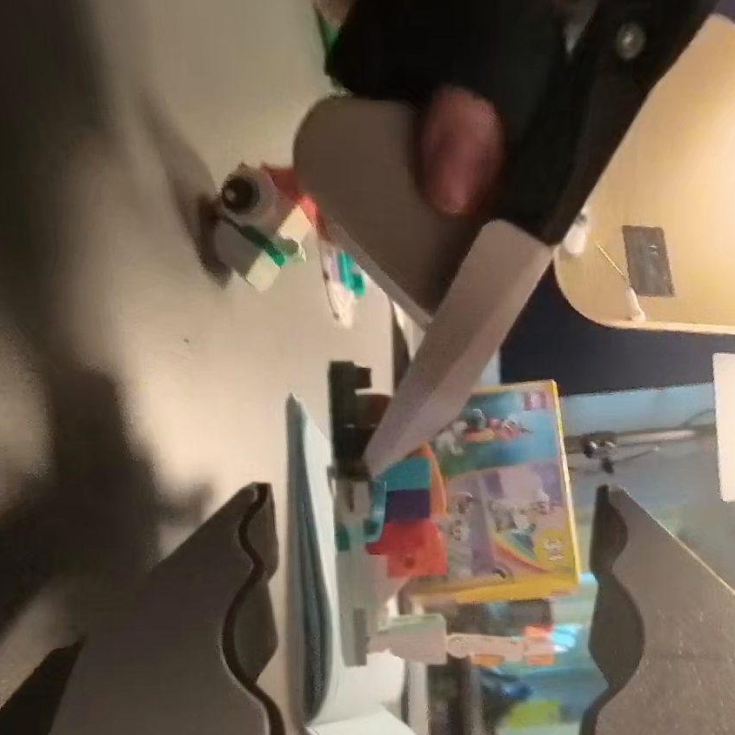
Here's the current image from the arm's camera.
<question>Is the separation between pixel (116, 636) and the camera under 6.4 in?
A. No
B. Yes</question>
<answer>B</answer>
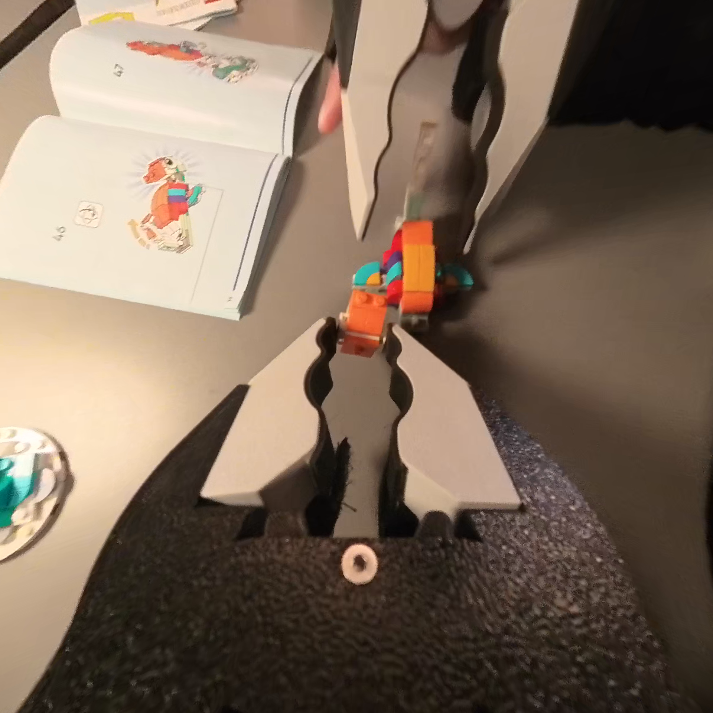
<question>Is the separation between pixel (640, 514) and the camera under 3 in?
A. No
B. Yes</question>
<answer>A</answer>
